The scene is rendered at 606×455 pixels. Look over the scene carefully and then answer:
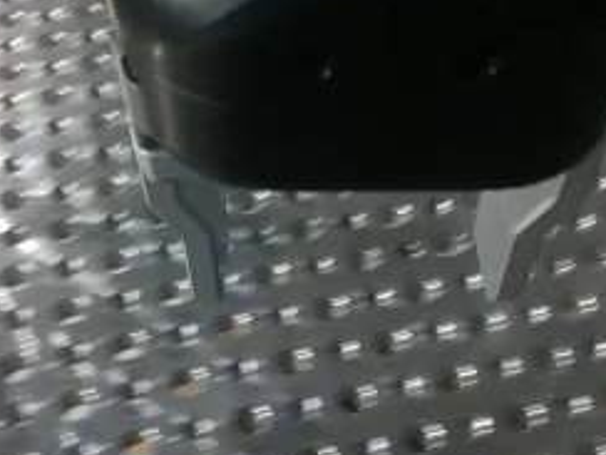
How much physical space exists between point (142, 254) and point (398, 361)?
0.080 meters

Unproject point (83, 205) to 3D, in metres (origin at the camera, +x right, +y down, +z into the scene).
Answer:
(-0.067, -0.007, 0.230)

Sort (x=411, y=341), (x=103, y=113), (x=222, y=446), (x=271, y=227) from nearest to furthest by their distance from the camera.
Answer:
(x=222, y=446) → (x=411, y=341) → (x=271, y=227) → (x=103, y=113)

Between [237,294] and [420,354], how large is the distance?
0.054 m

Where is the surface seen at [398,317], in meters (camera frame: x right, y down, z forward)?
(0.027, 0.025, 0.213)

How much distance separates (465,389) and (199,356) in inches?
2.83

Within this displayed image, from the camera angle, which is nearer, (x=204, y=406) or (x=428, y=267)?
(x=204, y=406)

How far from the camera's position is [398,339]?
208mm

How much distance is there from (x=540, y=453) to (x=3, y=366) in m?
0.141

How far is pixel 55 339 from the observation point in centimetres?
20.2

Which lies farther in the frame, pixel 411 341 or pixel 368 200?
pixel 368 200

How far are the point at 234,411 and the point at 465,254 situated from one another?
8.5cm

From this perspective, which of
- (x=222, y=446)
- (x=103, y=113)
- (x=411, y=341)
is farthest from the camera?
(x=103, y=113)

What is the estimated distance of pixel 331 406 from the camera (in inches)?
7.70

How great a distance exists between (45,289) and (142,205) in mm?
39

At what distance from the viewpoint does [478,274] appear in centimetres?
22.2

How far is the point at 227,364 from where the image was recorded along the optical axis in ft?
0.659

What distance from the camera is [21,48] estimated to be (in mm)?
270

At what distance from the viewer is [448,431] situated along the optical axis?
19.4 centimetres

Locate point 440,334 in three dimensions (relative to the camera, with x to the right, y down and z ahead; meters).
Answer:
(0.039, 0.030, 0.210)

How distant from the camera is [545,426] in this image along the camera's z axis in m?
0.197

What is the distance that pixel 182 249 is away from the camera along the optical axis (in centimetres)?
22.0

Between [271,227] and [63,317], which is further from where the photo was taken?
[271,227]
